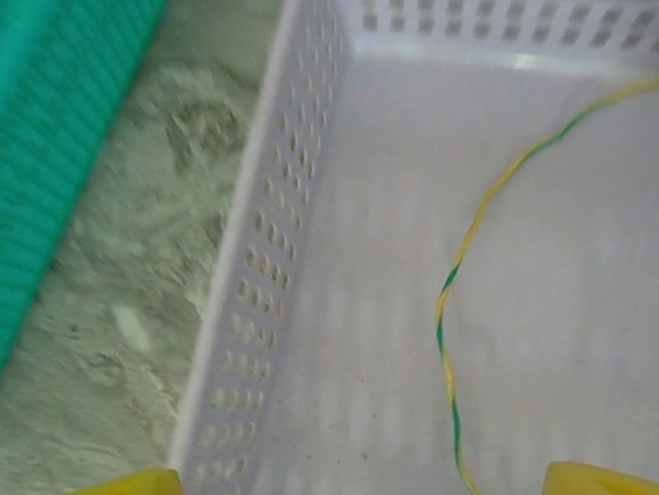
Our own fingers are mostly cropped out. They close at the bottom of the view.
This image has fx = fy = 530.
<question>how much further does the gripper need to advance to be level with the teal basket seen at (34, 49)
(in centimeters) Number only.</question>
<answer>16.7</answer>
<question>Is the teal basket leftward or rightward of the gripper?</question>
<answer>left</answer>
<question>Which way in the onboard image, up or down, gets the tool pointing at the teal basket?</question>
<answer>up</answer>
